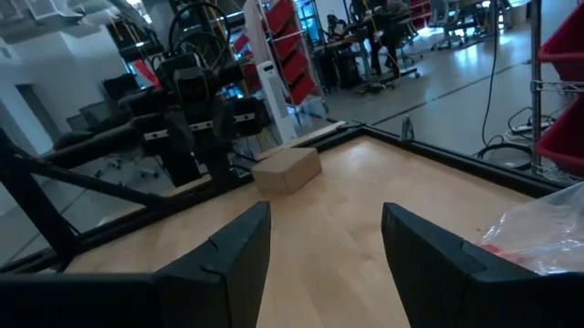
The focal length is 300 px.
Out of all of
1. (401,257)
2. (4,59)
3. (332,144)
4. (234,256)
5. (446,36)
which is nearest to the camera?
(234,256)

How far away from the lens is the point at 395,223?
3.51 inches

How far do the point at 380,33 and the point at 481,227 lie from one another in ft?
14.635

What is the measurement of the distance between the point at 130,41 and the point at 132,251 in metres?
4.744

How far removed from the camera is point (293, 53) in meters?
3.745

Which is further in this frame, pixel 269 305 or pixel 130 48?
pixel 130 48

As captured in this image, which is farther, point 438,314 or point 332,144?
point 332,144

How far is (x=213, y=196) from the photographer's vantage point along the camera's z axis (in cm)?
69.0

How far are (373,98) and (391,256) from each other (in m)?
4.071

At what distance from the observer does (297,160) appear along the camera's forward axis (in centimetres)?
59.1

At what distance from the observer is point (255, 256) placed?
0.082 metres

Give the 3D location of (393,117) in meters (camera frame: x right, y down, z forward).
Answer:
(1.017, -0.486, 3.053)

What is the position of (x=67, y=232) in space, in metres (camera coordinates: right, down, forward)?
(-0.489, 0.146, 0.631)

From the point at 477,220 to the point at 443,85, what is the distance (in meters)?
3.700

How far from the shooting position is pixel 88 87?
4.281 m

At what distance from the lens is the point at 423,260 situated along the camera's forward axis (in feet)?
0.242

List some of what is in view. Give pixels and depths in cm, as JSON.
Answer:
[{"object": "small cardboard box", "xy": [286, 170], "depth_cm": 56.6}]

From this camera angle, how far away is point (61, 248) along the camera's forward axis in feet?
2.060
